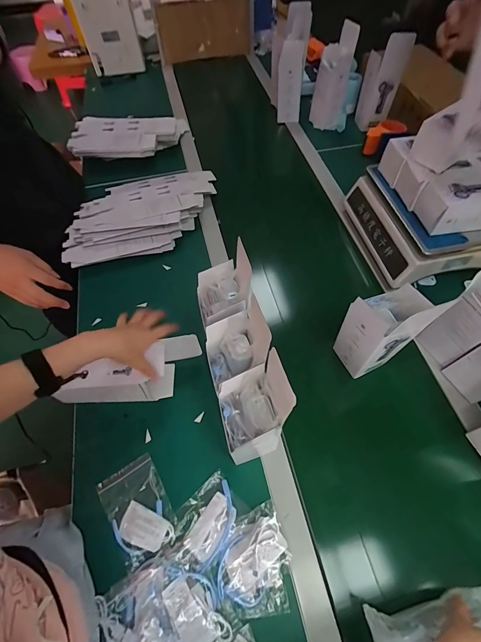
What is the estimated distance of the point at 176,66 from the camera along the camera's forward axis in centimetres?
118.2

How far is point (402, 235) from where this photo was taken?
0.641 metres

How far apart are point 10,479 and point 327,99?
1.361 metres

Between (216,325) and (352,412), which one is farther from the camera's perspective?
(352,412)

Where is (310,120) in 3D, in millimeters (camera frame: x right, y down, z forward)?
(221, -633, 990)

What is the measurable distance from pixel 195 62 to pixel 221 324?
4.196 ft

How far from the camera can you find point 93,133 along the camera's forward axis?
897mm

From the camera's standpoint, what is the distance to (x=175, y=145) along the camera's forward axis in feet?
3.104

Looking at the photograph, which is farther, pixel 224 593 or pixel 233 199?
pixel 233 199

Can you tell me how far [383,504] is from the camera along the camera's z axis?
68.4 centimetres

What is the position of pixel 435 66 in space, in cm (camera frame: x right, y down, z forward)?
(92.7, -121.2, 146.9)

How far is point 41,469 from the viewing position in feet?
2.939

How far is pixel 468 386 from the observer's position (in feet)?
1.782

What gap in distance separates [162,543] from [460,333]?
57.7cm

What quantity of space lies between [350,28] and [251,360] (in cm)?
91.9

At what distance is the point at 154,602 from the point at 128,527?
0.095m

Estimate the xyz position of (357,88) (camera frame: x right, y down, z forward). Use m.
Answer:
(0.360, -0.713, 0.954)

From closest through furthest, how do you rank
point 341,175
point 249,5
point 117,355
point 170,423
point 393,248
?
point 117,355, point 170,423, point 393,248, point 341,175, point 249,5

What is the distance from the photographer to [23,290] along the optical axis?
606 mm

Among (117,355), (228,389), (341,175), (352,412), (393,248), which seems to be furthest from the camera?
(341,175)

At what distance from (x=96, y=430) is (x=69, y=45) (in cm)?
154.6

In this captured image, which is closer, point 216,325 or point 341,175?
point 216,325

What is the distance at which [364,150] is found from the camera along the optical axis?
0.918 meters
